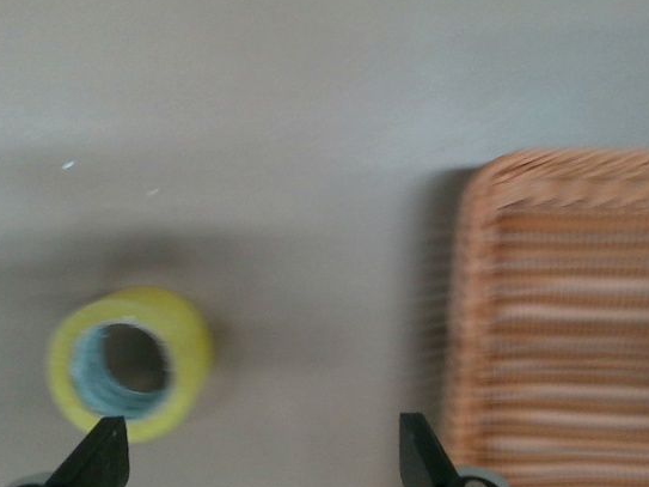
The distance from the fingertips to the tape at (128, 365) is 222 mm.
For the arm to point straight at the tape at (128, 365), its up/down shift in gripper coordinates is 47 mm down.
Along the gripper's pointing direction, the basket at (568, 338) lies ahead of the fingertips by 171 mm.
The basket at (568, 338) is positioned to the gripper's right.
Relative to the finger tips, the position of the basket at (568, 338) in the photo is higher.
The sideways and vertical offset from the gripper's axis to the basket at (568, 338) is 214 mm right and 22 mm down.
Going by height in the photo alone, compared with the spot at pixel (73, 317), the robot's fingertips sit lower.
